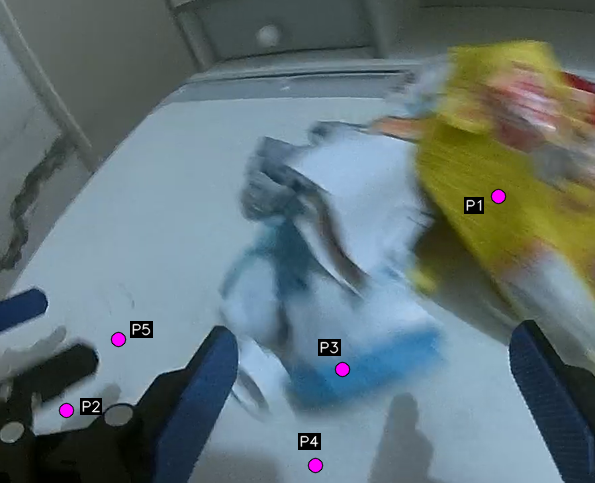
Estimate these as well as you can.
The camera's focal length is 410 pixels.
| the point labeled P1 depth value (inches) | 6.1 |
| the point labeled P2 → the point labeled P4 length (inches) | 8.0 |
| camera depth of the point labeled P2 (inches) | 10.2 |
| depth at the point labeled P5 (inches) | 11.1 |
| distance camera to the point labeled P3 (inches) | 6.9 |
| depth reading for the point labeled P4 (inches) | 7.0 |
